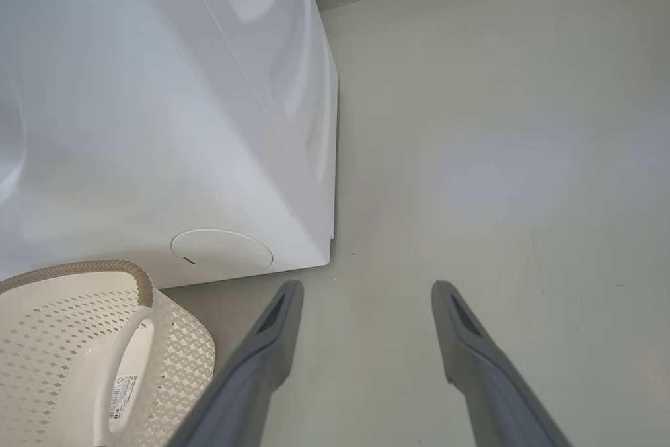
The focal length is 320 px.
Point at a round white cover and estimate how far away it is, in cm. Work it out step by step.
Location: (222, 250)
Edges: (175, 237), (268, 267)
Span in pixels = sqrt((268 - 175)^2 + (267 - 237)^2) = 98 px
Actual span: about 10.6 cm
Distance from the camera = focal length * actual span / span in pixels = 320 * 10.6 / 98 = 34.6 cm
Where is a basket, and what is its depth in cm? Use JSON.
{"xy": [53, 358], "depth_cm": 41.3}
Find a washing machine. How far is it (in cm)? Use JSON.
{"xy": [133, 132], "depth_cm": 21.8}
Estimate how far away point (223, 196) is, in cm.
27.8
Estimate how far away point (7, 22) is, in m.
0.15
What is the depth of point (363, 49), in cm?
70.2
